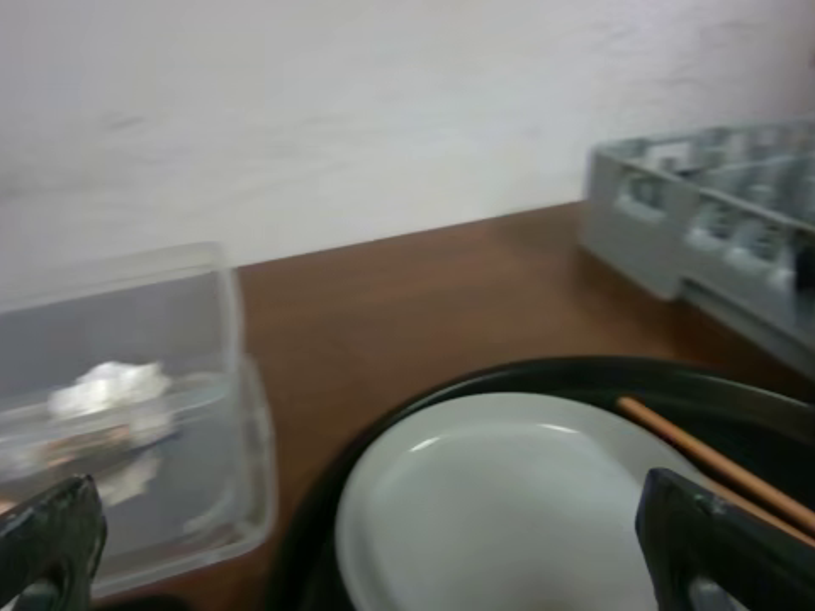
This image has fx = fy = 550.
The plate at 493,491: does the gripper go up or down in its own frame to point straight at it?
down

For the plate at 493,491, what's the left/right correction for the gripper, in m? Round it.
right by 0.07

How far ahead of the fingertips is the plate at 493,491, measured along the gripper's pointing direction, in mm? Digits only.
162

